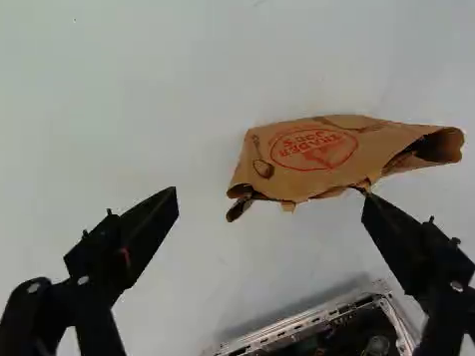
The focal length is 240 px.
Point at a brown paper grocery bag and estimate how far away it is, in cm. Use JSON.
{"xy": [294, 162], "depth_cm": 46.9}
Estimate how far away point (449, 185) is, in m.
0.69
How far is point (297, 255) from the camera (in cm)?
69.7
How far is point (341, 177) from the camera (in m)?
0.39
